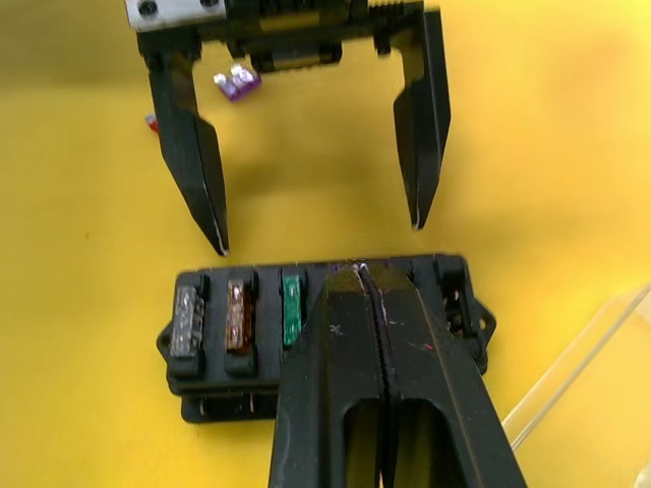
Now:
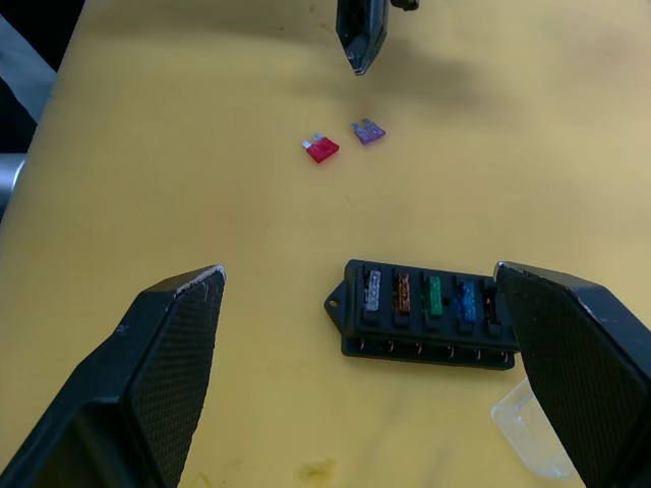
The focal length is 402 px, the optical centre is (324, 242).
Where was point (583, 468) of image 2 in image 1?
on the gripper
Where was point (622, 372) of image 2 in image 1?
on the gripper
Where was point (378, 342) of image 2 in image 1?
[232, 399]
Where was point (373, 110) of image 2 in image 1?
hidden
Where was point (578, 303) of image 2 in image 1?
on the gripper
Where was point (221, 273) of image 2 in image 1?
on the gripper
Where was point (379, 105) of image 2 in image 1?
hidden
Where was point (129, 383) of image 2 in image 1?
on the gripper
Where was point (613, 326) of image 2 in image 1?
on the gripper
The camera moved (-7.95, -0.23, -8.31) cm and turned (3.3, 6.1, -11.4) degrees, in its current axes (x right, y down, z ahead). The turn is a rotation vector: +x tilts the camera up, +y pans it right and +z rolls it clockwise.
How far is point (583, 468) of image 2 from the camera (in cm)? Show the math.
In image 1: it moves with the camera, so can't triangulate
Depth: about 7.1 cm
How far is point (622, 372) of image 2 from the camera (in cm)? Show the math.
In image 1: it moves with the camera, so can't triangulate
Depth: about 6.1 cm
